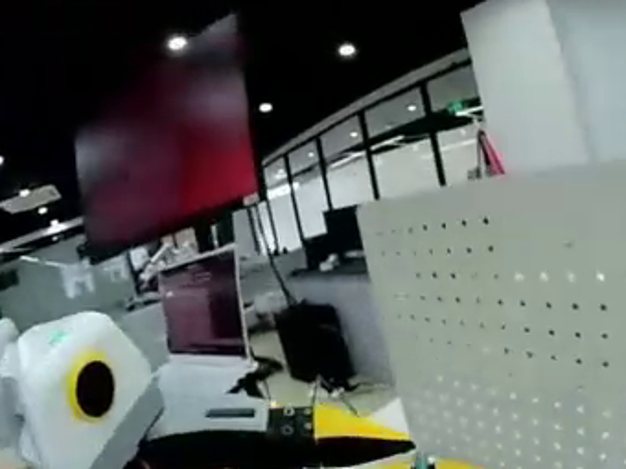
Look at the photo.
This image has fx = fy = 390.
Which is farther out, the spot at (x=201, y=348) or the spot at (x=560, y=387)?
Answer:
the spot at (x=201, y=348)
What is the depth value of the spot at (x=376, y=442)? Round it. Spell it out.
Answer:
six inches
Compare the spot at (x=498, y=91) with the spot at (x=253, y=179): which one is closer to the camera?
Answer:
the spot at (x=253, y=179)
